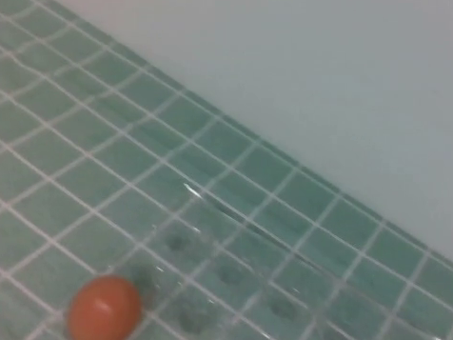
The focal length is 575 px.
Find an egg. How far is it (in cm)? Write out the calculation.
Pixel: (104, 311)
Endpoints: (78, 291), (129, 335)
Span in the image = √((129 − 78)² + (335 − 291)²) = 67 px
Real span ≈ 4.4 cm
Depth = focal length × real span ÷ span in the image = 575 × 4.4 ÷ 67 = 37.8 cm
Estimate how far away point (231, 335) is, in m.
0.404
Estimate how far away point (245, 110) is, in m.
0.544
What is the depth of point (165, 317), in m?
0.401
